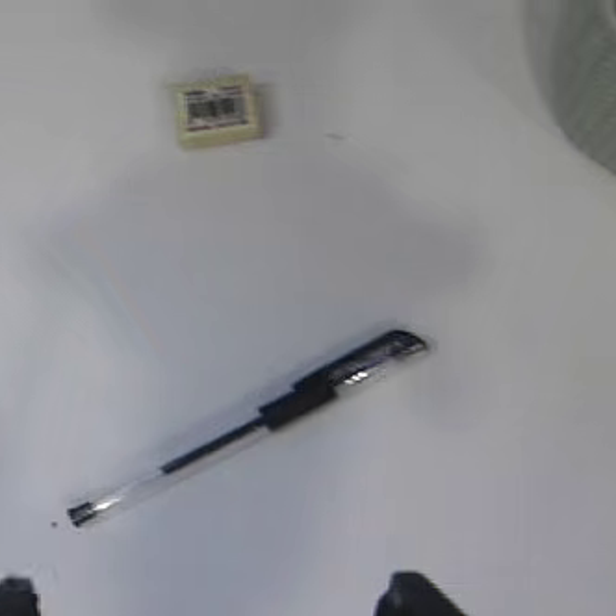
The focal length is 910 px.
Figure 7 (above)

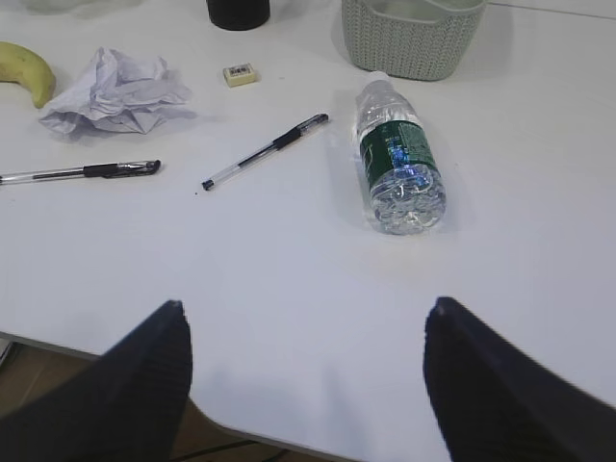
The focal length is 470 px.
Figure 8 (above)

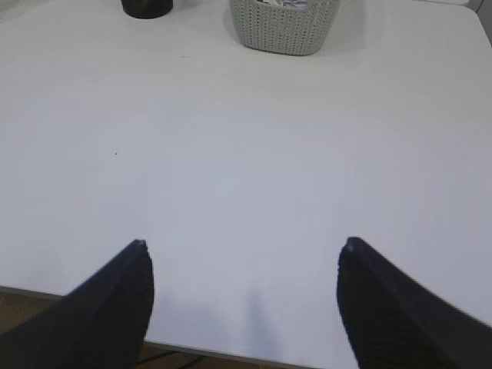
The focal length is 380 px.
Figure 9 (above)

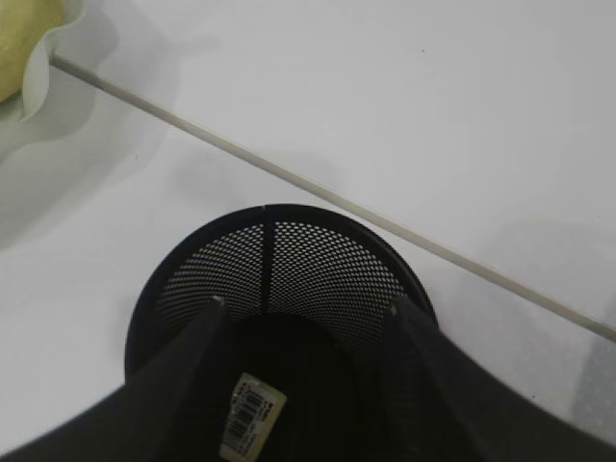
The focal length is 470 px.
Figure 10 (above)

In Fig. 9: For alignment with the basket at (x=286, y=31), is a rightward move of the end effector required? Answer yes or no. Yes.
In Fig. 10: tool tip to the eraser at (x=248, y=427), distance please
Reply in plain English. Straight-line range from the fingertips to the eraser at (x=248, y=427): 3.9 inches.
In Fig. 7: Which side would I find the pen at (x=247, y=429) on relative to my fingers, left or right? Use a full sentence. Relative to the gripper, the pen at (x=247, y=429) is on the right.
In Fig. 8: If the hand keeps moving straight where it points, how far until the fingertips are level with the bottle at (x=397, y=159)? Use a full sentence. The fingertips would draw level with the bottle at (x=397, y=159) after a forward move of 10.0 inches.
